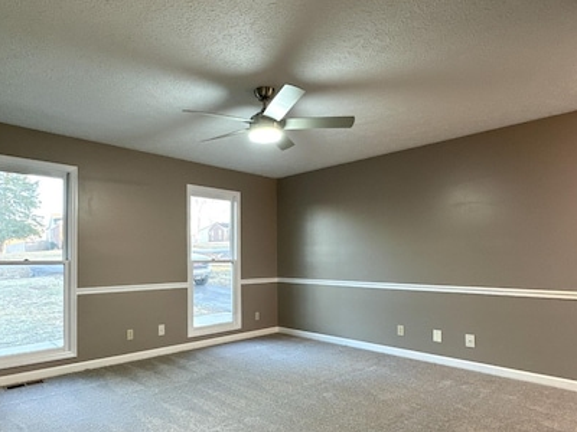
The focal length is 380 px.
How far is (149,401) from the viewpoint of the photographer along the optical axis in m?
2.94

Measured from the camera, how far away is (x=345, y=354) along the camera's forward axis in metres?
4.67

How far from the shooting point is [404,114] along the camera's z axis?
3767mm

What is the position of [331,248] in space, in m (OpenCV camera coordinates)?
(0.56, 0.49, 5.56)

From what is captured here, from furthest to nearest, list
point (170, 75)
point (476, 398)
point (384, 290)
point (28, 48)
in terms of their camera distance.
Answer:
1. point (384, 290)
2. point (476, 398)
3. point (170, 75)
4. point (28, 48)

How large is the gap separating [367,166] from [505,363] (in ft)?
8.95

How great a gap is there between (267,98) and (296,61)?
0.47 m

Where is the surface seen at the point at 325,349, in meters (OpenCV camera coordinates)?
(0.45, 1.75, 4.94)

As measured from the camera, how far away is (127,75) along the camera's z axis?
2.72m

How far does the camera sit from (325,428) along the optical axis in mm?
2619

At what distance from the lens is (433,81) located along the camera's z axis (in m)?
3.12

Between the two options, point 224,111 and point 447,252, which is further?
point 447,252

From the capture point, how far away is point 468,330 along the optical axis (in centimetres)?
432

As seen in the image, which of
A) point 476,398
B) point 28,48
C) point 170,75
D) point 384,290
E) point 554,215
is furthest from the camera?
point 384,290

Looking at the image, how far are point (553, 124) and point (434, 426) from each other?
118 inches

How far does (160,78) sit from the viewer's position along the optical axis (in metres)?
2.78

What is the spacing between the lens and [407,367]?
13.8ft

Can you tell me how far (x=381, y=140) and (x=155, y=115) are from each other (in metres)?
2.46

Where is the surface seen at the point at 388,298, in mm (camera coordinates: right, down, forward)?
(1214, 1064, 4923)

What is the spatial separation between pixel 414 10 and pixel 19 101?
9.82 ft

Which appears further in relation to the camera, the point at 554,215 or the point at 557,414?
the point at 554,215

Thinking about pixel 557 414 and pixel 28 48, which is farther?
pixel 557 414

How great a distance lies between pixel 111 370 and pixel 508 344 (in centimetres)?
408
